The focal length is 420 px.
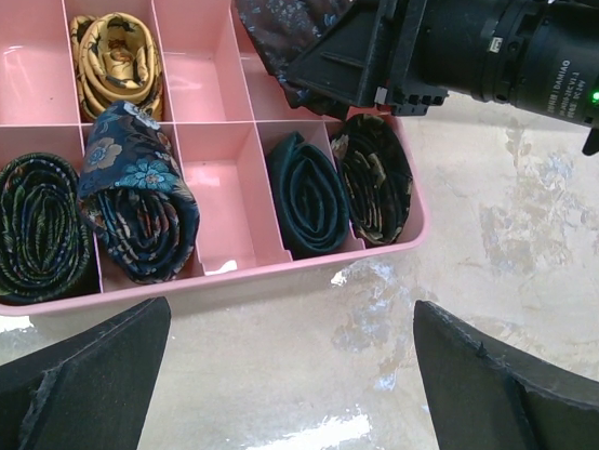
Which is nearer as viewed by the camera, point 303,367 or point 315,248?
point 315,248

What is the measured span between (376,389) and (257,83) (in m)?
0.295

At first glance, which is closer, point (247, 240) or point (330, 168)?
point (330, 168)

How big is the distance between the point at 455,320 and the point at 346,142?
24.3 centimetres

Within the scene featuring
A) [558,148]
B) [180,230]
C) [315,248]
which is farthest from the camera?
[558,148]

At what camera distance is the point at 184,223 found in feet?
0.898

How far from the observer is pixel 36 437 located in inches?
3.01

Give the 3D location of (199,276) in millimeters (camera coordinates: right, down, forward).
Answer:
(-66, 34, 281)

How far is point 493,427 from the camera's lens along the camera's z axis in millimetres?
82

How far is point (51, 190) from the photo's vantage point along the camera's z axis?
259 mm

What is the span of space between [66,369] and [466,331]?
0.095m

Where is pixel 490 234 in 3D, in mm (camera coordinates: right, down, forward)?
(217, 10, 470)

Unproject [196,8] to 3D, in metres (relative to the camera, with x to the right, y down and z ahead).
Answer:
(-0.083, -0.174, 0.345)

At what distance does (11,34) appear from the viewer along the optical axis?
33.2 centimetres

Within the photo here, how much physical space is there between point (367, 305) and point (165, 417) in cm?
19.2

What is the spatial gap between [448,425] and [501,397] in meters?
0.036

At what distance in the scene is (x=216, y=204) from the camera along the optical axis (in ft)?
1.179

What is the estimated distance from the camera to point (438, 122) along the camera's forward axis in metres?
0.493

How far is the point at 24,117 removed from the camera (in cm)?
32.1

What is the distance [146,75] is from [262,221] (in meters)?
0.131

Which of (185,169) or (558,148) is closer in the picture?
(185,169)

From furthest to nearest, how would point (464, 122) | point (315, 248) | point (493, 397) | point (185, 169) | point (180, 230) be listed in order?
1. point (464, 122)
2. point (185, 169)
3. point (315, 248)
4. point (180, 230)
5. point (493, 397)

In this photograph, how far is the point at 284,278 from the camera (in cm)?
36.6
